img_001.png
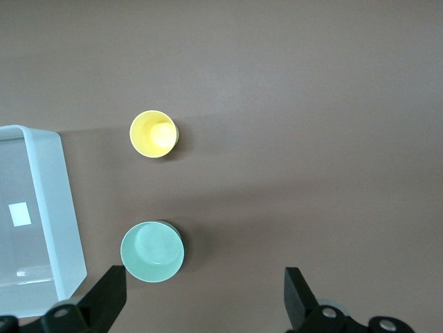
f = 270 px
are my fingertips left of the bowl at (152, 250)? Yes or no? no
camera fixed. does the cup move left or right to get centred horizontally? right
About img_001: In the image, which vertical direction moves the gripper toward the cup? up
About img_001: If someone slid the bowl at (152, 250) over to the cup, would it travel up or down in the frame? up
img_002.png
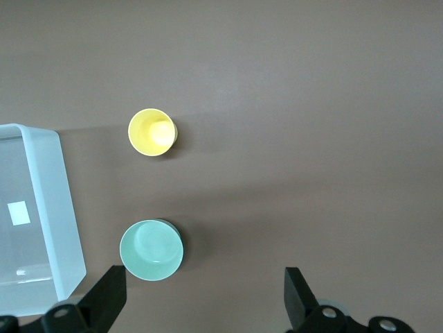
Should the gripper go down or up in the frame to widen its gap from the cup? down
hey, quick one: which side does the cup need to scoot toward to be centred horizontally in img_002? right
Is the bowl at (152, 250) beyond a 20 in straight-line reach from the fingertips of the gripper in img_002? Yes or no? no
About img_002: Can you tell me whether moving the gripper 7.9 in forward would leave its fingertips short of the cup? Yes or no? yes
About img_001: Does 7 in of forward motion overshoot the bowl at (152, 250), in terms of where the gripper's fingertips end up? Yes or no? no
